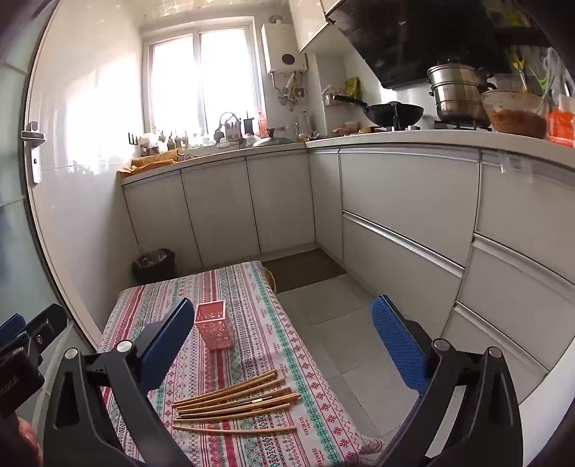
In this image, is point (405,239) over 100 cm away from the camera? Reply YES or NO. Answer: NO
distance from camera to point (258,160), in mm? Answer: 1264 mm
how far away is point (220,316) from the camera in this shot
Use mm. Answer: 515 mm
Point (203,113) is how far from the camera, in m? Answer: 1.611 m
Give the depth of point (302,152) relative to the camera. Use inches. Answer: 51.9 in
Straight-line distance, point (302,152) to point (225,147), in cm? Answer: 64.3 cm
